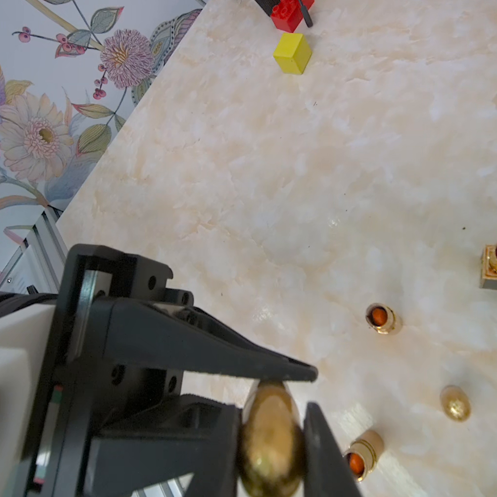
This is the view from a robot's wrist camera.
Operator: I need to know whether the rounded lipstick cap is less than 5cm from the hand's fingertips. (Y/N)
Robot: Y
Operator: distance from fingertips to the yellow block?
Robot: About 37.5cm
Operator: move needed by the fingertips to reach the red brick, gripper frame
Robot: Right: 2.0cm / up: 14.6cm / forward: 42.3cm
